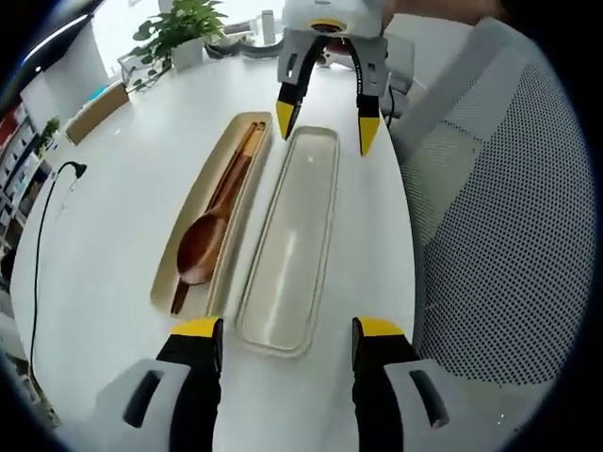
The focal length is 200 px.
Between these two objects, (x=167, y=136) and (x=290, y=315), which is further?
(x=167, y=136)

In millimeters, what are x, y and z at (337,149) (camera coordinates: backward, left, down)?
(-214, -49, -90)

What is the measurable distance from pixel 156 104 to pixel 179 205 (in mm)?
416

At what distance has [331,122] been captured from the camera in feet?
0.804

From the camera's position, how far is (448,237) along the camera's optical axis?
0.156 meters

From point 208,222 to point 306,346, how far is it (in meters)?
0.118

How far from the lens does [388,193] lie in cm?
18.5

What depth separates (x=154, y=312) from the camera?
12.7cm

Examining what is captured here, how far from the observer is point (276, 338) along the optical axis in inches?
4.86

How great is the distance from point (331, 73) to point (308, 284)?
474mm

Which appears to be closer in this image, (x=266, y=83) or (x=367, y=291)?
(x=367, y=291)

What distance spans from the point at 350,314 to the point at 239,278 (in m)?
0.088

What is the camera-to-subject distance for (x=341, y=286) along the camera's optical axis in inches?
5.60

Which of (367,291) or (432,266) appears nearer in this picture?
(367,291)

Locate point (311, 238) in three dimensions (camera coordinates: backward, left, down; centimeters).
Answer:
(-16.1, -1.3, 0.9)

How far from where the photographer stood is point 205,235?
141 millimetres

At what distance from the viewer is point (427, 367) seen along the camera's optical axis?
48 millimetres

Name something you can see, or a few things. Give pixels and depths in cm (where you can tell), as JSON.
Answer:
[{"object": "white bench", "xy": [113, 188]}, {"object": "wooden spoon", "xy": [203, 247], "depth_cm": 13.6}, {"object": "potted plant", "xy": [184, 24]}, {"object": "open cutlery case", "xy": [168, 279], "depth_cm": 12.8}, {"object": "black cable", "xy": [39, 235]}]
